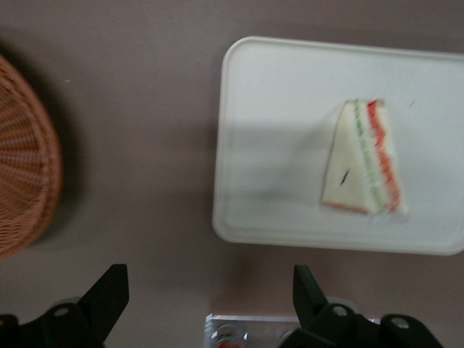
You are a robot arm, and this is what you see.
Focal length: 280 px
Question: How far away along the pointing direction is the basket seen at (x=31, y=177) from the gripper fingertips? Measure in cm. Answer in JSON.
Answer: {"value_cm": 20.4}

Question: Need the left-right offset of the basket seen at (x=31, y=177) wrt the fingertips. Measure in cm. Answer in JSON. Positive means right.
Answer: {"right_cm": -24.8}

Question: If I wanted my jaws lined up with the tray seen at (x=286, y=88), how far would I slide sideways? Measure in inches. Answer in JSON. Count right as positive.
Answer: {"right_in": 3.0}

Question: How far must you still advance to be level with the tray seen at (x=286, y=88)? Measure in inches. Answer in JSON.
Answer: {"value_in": 7.9}

